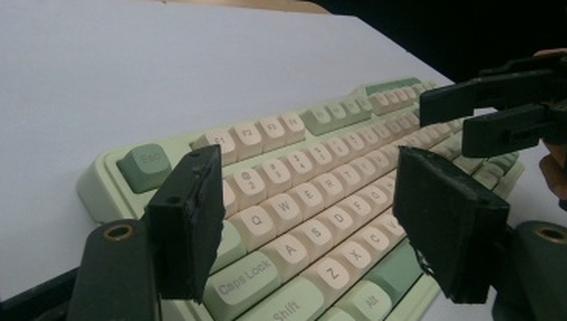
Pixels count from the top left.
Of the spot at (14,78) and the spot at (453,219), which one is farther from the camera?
The spot at (14,78)
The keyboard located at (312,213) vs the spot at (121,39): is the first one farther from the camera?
No
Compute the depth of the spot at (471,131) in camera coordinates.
Approximately 18.3 cm
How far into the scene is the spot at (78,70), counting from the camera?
Approximately 23.0 cm
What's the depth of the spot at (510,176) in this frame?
Approximately 30.5 cm
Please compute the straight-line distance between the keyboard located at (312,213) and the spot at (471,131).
Approximately 9.8 cm
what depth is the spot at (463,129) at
Approximately 18.7 cm
